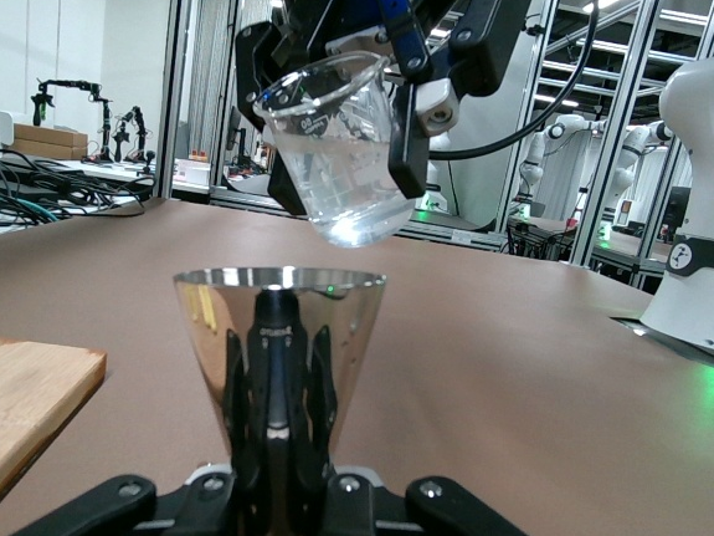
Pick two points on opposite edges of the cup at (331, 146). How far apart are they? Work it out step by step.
Physical size: about 9.0 cm
Edges: (316, 62), (350, 246)
Size in the image = sqrt((350 - 316)^2 + (246 - 62)^2) = 187 px
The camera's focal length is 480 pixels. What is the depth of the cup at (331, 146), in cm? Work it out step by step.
Distance = focal length * physical size / size in the image = 480 * 9.0 / 187 = 23.1 cm
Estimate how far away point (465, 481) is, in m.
0.282
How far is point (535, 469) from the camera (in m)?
0.306
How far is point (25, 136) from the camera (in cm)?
225.2
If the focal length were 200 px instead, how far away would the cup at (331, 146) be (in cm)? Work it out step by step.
Distance = focal length * physical size / size in the image = 200 * 9.0 / 187 = 9.6 cm
